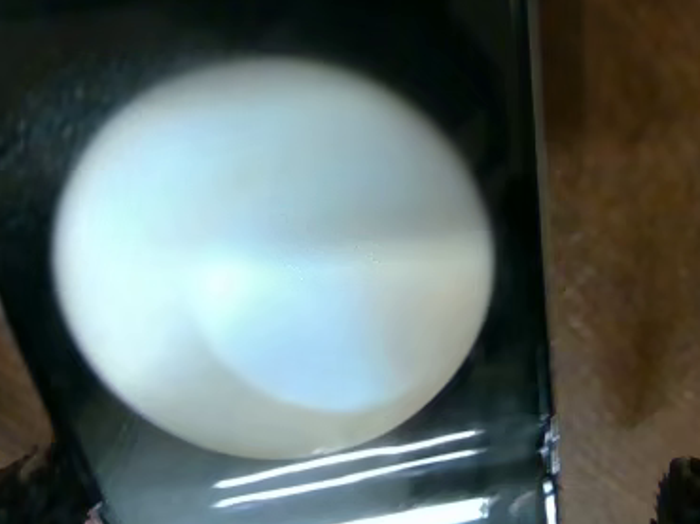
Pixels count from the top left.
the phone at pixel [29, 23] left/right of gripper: Left.
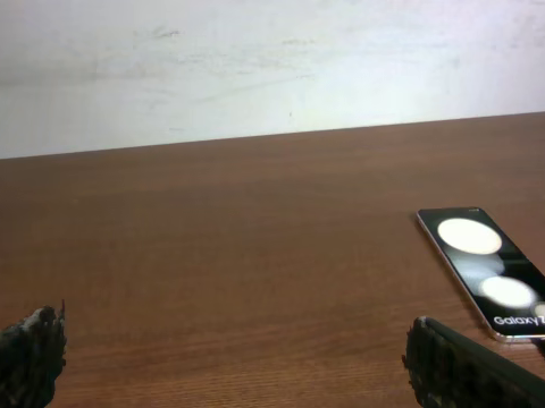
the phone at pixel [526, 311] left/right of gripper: Right.
